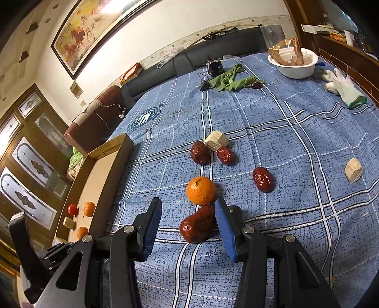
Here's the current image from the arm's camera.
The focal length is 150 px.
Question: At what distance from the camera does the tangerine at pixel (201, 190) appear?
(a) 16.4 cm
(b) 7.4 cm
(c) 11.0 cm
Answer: (a) 16.4 cm

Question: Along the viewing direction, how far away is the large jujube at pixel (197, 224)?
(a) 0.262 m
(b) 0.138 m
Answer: (b) 0.138 m

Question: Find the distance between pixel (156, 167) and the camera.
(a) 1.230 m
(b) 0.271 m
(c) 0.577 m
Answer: (b) 0.271 m

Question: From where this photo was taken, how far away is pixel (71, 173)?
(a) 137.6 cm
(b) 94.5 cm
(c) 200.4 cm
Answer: (c) 200.4 cm

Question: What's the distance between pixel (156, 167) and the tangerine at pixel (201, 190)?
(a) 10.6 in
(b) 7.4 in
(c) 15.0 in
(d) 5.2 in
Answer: (d) 5.2 in

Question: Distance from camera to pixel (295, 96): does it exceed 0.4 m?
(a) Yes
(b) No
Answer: (b) No

